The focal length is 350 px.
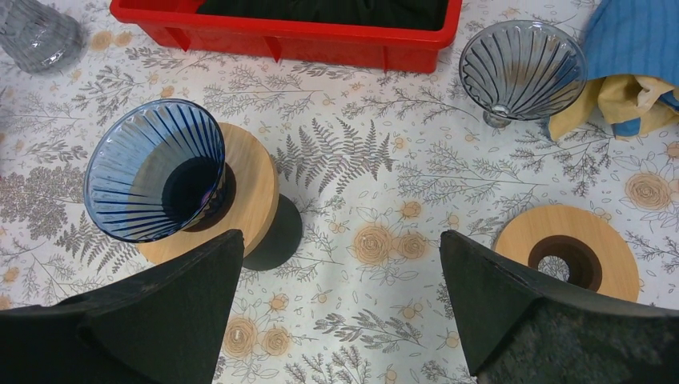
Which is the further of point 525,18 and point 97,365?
point 525,18

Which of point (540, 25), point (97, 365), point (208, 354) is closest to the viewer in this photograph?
point (97, 365)

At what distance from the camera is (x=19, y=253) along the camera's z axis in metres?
0.442

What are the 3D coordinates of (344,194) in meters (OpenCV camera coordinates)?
(0.002, -0.001, 0.393)

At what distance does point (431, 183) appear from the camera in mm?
381

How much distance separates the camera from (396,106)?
417mm

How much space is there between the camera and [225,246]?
12.7cm

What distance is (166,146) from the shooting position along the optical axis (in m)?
0.249

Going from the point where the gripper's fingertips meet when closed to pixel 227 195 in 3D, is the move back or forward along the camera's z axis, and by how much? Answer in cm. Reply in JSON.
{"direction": "forward", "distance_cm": 9.8}

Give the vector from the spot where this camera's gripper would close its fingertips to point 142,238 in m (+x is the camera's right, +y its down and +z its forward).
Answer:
(-0.121, 0.008, 0.061)

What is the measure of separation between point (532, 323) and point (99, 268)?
482mm

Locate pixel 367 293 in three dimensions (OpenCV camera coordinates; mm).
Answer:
(25, 100, 356)

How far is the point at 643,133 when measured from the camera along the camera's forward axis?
0.358 m

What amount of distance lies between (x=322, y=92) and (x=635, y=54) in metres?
0.316

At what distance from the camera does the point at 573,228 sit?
31.8cm

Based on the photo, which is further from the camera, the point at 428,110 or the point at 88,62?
the point at 88,62

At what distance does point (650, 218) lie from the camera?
1.095 feet

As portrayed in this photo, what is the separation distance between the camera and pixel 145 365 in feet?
0.253

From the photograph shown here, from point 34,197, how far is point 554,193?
2.130 feet

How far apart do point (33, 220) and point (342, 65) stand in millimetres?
458

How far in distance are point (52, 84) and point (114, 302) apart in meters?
0.636

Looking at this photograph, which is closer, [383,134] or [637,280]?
[637,280]

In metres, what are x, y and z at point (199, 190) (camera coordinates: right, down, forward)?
(-0.111, -0.005, 0.268)

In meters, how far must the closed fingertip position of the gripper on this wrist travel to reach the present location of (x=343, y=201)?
0.242

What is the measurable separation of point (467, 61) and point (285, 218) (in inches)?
9.28

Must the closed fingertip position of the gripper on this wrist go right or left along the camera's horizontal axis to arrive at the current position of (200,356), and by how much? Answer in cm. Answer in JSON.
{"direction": "left", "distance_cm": 4.3}

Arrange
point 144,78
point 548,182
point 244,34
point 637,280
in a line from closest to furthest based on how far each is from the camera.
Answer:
point 637,280 < point 548,182 < point 244,34 < point 144,78
